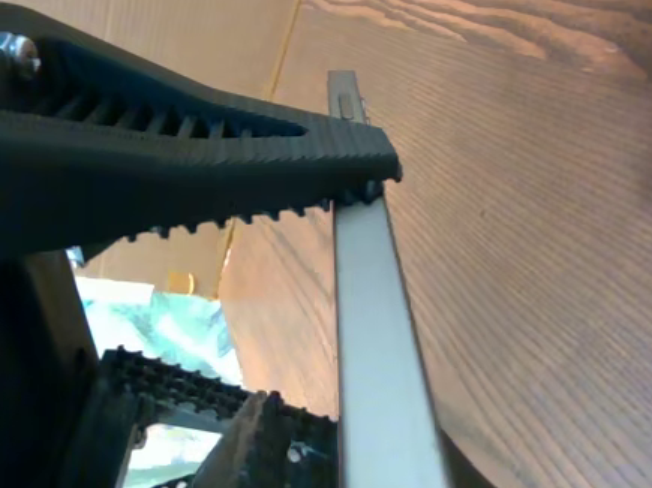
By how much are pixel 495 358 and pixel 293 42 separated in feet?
1.642

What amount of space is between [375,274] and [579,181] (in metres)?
0.208

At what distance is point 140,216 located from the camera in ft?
0.195

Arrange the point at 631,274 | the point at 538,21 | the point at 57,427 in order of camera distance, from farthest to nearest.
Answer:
the point at 538,21 > the point at 631,274 > the point at 57,427

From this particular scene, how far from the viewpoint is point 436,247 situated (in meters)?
0.319

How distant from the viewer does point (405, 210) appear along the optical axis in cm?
35.6

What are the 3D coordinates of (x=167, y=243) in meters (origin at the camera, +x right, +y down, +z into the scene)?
(-0.244, -0.001, 0.739)

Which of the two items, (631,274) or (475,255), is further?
(475,255)

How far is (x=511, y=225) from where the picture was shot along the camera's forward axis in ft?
0.869

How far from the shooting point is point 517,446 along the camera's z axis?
24.1cm

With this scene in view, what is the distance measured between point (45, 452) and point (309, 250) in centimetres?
38.7

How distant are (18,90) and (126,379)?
0.279 ft

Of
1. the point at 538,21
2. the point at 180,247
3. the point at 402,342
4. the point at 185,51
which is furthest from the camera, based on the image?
the point at 180,247

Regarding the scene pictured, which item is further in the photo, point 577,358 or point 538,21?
point 538,21

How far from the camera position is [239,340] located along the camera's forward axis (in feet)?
2.162

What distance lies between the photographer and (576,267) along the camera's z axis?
228 millimetres

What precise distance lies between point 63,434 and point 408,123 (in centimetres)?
31.1

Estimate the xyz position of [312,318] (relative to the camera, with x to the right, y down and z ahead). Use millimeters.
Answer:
(-13, 71, 467)

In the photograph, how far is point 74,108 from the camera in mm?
83

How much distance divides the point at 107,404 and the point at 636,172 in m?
0.220

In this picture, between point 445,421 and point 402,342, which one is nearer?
point 402,342

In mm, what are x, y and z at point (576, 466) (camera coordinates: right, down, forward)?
(109, 97, 213)

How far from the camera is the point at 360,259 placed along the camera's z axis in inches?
2.51
